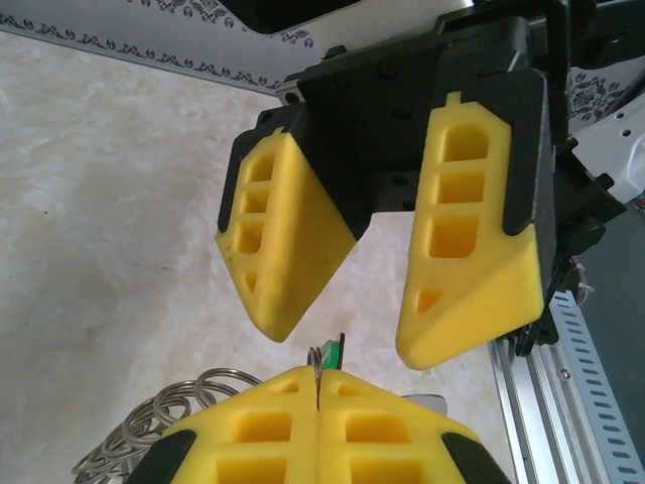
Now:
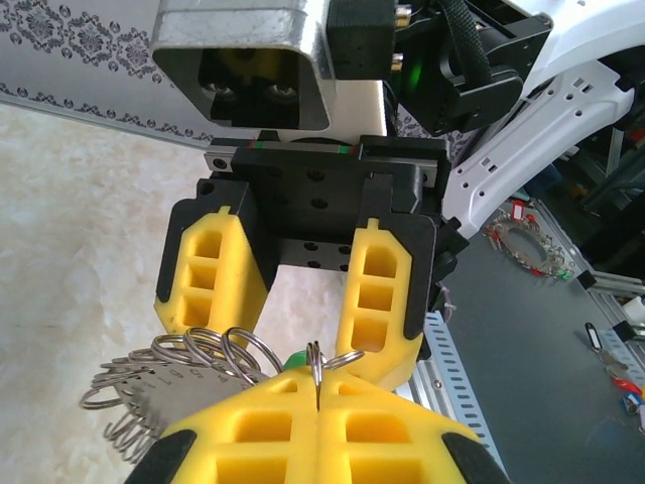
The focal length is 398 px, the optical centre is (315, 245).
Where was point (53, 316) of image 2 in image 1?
[168, 259]
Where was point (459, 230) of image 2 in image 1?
[610, 190]
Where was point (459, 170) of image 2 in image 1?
[618, 115]
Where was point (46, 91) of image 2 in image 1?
[170, 52]
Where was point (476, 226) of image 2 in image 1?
[637, 186]
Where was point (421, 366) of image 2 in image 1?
[545, 351]
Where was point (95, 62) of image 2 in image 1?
[212, 18]
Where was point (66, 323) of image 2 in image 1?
[178, 266]
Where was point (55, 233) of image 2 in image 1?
[172, 182]
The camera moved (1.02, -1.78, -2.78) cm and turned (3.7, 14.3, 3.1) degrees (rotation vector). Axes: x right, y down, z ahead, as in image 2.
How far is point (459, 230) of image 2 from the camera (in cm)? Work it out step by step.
In image 1: (610, 190)
Lens distortion: small
Without the rotation = (610, 190) rotated by (-3.7, -14.3, -3.1) degrees = (474, 210)
Disparity in y = 210 − 230 = -20 px
Pixels from centre = 210 − 245 = -35 px
Depth = (focal length × move down − pixels from centre × move ahead) ÷ disparity = (398 × (-1.78) − (-35) × (-2.78)) ÷ (-20) = (-708.44 − 97.3) ÷ (-20) = -805.74 ÷ (-20) = 40.3 cm
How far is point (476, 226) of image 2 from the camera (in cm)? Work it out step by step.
In image 1: (637, 186)
Lens distortion: small
Without the rotation = (637, 186) rotated by (-3.7, -14.3, -3.1) degrees = (494, 206)
Disparity in y = 206 − 226 = -20 px
Pixels from centre = 206 − 245 = -39 px
Depth = (focal length × move down − pixels from centre × move ahead) ÷ disparity = (398 × (-1.78) − (-39) × (-2.78)) ÷ (-20) = (-708.44 − 108.42) ÷ (-20) = -816.86 ÷ (-20) = 40.8 cm
